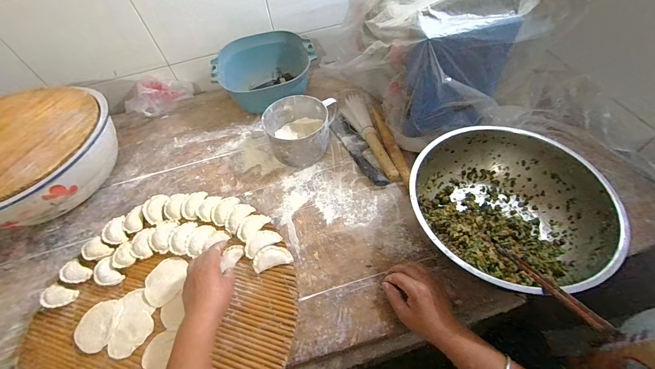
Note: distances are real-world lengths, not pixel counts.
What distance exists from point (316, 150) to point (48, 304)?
1.791ft

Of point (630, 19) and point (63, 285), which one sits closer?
point (63, 285)

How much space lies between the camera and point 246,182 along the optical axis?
0.658 metres

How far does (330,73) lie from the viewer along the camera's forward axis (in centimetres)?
85.6

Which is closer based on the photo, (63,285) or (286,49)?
(63,285)

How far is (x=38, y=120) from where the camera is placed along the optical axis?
62.3cm

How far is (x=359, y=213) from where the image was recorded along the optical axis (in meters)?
0.592

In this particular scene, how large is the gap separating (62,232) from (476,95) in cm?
87.7

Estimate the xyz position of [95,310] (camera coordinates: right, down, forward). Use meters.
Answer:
(-0.388, 0.210, 0.497)

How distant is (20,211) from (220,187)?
0.340 meters

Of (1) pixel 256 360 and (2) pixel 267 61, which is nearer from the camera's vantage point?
(1) pixel 256 360

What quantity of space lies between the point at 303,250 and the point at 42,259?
0.523m

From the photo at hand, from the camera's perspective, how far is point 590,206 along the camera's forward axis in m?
0.486

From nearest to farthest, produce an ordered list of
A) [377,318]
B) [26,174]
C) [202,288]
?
1. [202,288]
2. [377,318]
3. [26,174]

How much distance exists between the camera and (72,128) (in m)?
0.604

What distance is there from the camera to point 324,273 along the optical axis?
1.738 ft

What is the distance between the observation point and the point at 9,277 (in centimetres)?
57.0

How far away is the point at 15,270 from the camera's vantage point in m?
0.576

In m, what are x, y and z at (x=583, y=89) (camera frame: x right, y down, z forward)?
(0.556, -0.206, 0.645)

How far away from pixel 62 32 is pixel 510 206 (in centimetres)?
112.5

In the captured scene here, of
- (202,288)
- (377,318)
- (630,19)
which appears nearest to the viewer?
(202,288)

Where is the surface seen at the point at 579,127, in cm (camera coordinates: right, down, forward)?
(53.9, -12.2, 63.7)

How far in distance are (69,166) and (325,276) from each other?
0.521m
